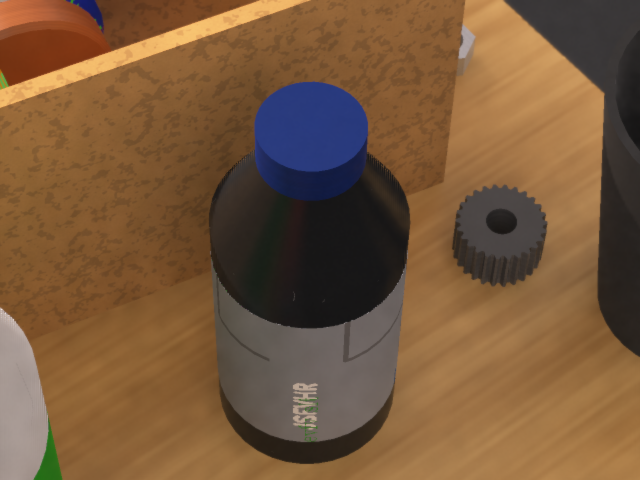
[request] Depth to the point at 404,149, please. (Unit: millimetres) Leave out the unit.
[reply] 613
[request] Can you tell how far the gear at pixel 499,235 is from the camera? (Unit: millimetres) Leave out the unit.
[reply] 609
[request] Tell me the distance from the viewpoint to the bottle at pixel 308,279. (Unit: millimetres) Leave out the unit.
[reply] 496
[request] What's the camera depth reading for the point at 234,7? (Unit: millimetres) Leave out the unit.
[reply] 682
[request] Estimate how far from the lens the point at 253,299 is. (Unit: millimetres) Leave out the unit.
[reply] 506
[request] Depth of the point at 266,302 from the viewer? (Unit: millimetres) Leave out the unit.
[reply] 504
